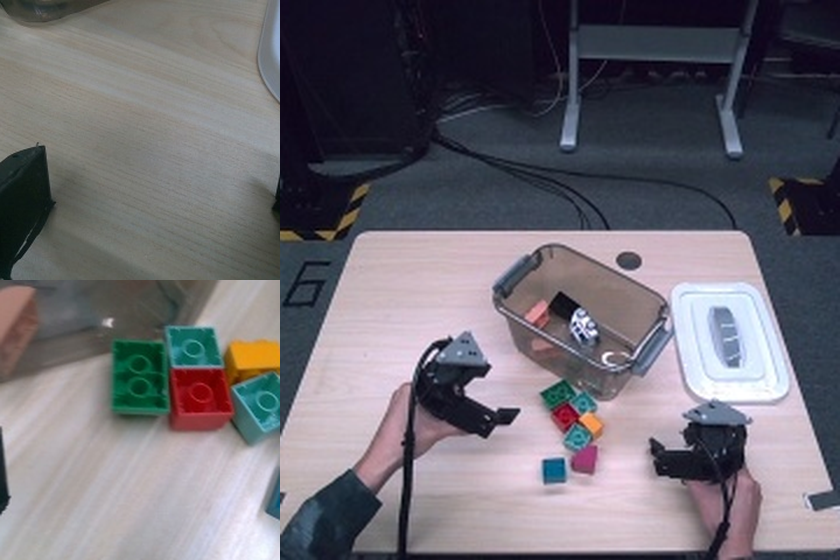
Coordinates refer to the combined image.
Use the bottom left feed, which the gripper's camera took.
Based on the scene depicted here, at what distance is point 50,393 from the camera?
221mm

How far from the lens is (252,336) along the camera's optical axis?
263 mm

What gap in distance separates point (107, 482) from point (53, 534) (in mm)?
40

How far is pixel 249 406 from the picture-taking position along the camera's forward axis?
0.705ft

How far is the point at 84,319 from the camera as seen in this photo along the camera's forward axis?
0.197m

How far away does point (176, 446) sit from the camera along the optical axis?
0.214m

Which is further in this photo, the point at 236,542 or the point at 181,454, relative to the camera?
the point at 181,454

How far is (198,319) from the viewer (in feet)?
0.869

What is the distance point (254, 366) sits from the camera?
0.210 m

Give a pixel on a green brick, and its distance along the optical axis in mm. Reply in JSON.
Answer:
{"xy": [141, 377], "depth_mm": 210}

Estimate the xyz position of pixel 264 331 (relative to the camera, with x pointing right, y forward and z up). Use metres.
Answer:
(0.091, 0.267, 0.065)

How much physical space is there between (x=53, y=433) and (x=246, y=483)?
116 mm

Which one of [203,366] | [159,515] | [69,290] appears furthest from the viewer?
[203,366]

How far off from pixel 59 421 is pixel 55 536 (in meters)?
0.067

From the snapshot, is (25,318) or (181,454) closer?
(25,318)

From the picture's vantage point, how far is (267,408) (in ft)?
0.711

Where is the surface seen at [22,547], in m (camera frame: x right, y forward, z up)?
(-0.060, 0.177, -0.065)

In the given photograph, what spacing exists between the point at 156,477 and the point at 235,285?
175mm
